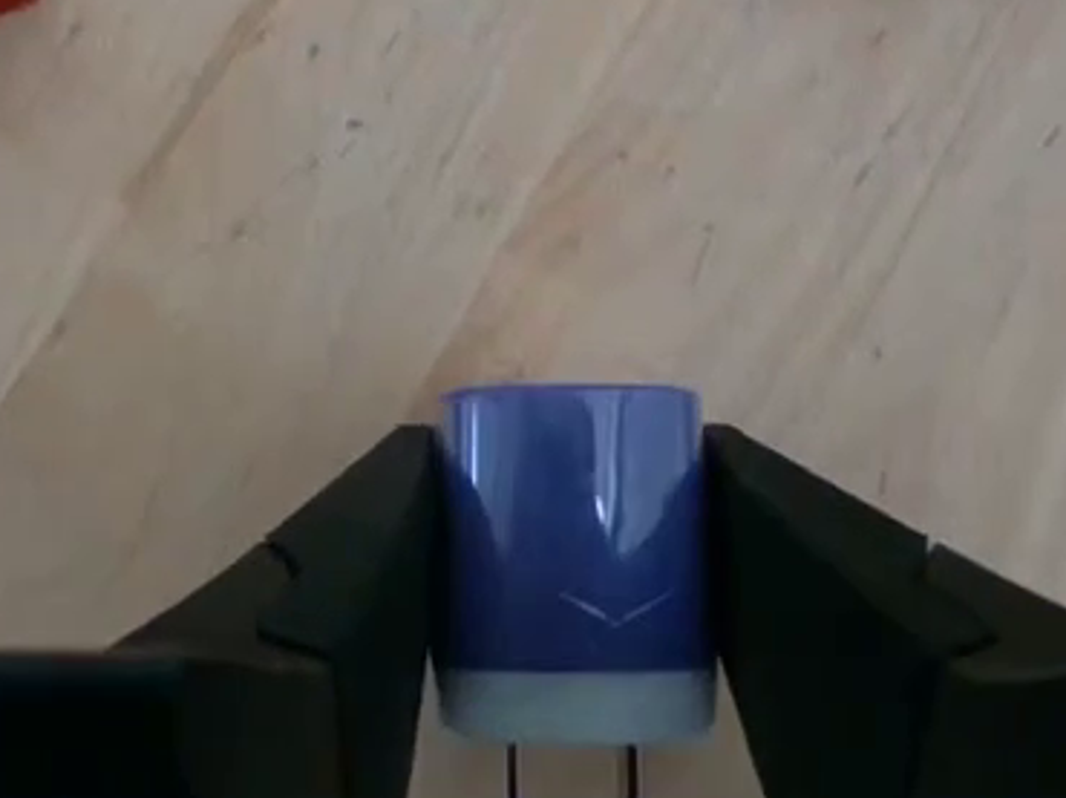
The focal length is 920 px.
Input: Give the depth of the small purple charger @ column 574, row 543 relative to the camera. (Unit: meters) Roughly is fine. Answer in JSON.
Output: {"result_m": 0.09}
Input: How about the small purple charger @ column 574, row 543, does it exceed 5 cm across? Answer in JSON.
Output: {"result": false}
